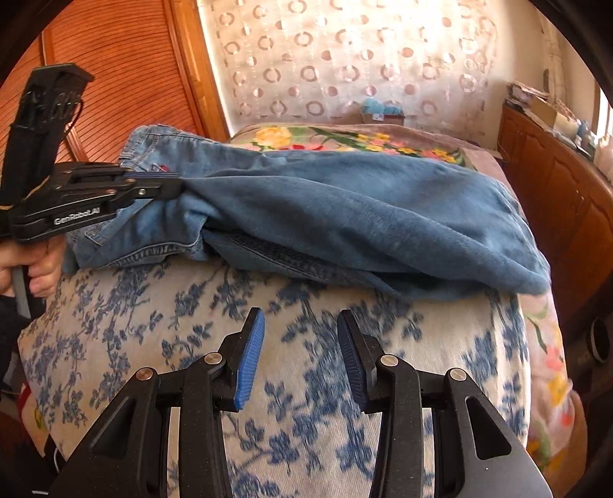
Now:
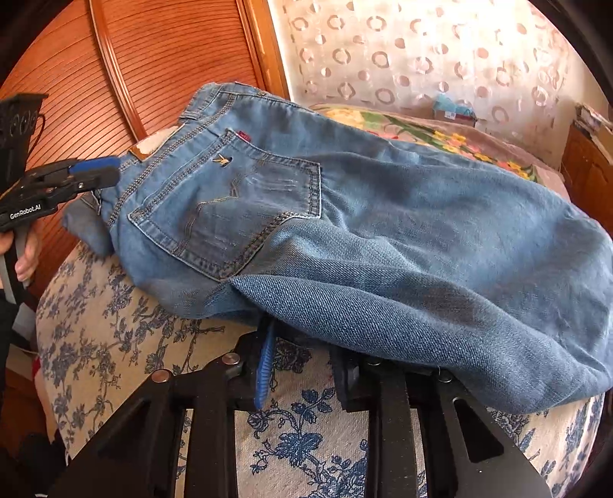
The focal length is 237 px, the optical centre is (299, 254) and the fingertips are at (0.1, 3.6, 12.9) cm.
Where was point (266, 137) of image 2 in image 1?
[180, 166]
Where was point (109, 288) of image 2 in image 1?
[76, 295]
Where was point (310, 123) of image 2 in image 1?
[209, 151]
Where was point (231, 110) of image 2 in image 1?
[156, 148]
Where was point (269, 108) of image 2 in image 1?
[182, 144]
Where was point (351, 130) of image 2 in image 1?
[240, 152]
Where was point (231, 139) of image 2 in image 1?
[156, 171]
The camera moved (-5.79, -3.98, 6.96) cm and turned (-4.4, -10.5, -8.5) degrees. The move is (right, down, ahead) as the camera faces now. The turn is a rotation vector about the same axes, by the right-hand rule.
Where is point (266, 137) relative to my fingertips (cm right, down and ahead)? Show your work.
In image 1: (180, 166)
Lens distortion: too large to triangulate
Depth by eye ≈ 23.2 cm
Right of the camera ≈ -3.5 cm
Down from the camera ≈ -12.6 cm
Offset = (right, down, depth) − fingertips = (-3.5, -12.6, 23.2) − (0.1, 3.6, 12.9) = (-3.6, -16.2, 10.3) cm
Is that point where the fingertips would close? no
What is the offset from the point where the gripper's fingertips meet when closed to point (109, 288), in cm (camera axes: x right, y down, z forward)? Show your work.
In image 1: (76, 295)
Lens distortion: too large to triangulate
Depth by eye ≈ 18.8 cm
Right of the camera ≈ -20.0 cm
Down from the camera ≈ 3.6 cm
Offset = (right, down, depth) − fingertips = (-20.0, 3.6, 18.8) − (0.1, 3.6, 12.9) = (-20.1, 0.0, 5.9) cm
Is that point where the fingertips would close? no
